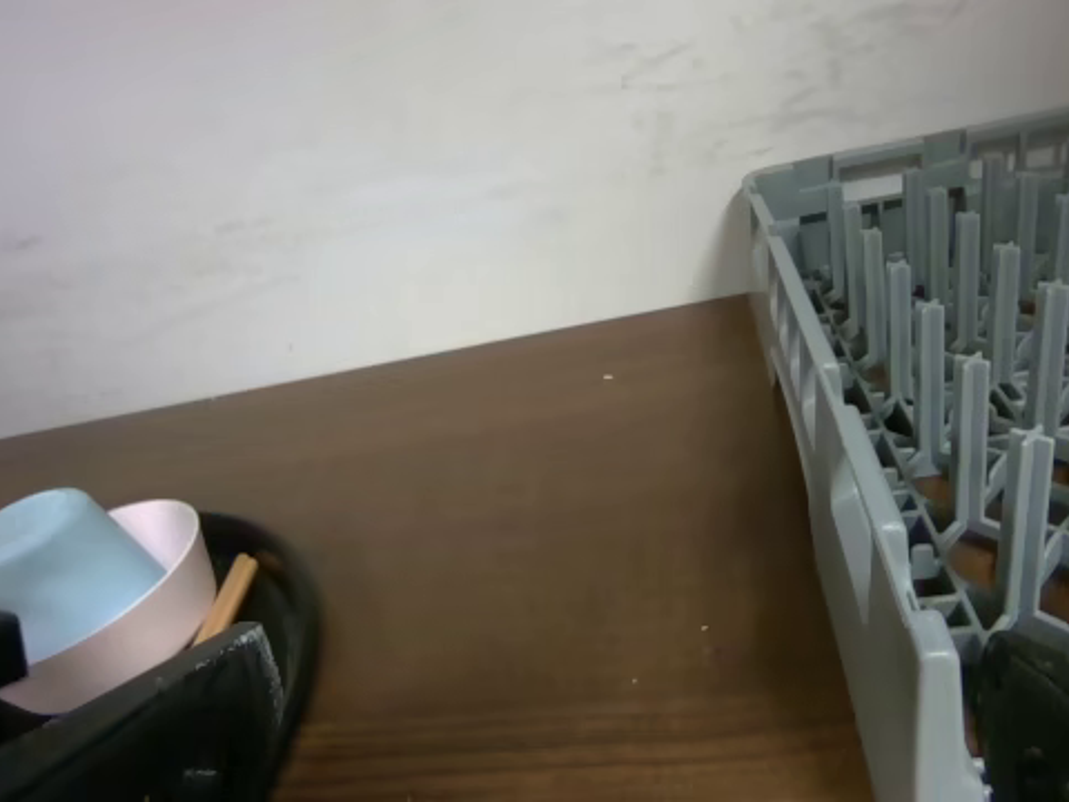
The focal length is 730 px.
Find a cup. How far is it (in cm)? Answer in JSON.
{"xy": [54, 566], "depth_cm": 32.0}
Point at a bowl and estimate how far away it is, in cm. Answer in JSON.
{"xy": [148, 633], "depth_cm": 33.0}
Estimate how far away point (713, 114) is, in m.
0.54
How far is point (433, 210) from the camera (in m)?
0.58
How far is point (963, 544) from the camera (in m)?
0.33
